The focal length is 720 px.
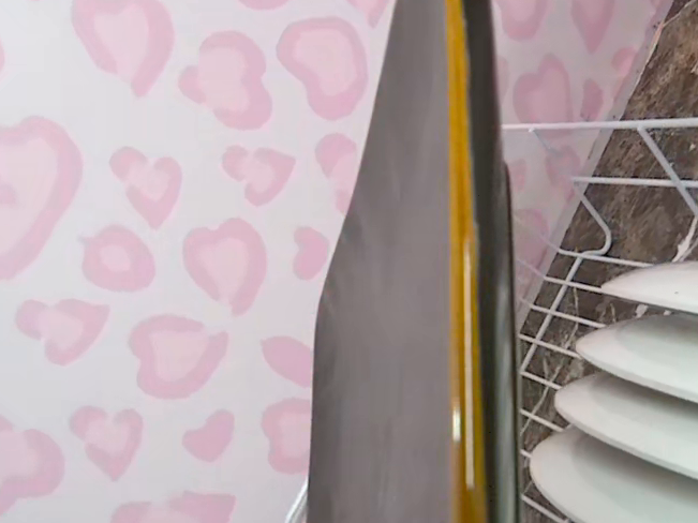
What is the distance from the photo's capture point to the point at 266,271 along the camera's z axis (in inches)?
22.08

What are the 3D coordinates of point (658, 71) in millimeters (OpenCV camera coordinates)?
(283, -162, 625)

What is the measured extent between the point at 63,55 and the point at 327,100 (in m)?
0.176

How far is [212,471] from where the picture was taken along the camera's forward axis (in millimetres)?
550

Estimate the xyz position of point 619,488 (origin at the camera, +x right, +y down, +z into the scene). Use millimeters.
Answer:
(91, 72, 227)

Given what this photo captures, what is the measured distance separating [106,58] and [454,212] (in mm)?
482

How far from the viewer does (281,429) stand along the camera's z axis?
0.569 m

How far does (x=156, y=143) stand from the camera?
0.530 meters

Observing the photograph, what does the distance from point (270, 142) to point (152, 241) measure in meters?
0.107

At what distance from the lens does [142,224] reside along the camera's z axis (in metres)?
0.527

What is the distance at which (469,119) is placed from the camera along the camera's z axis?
8.1 centimetres

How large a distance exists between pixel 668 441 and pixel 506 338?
0.589 ft

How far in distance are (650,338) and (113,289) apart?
37.9cm

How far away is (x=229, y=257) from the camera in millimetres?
550

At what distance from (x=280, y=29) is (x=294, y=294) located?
0.601 feet

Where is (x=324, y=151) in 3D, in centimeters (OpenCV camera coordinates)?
(-1.4, -7.8, 57.5)

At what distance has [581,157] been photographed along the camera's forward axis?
0.670 m

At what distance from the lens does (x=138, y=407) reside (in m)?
0.530
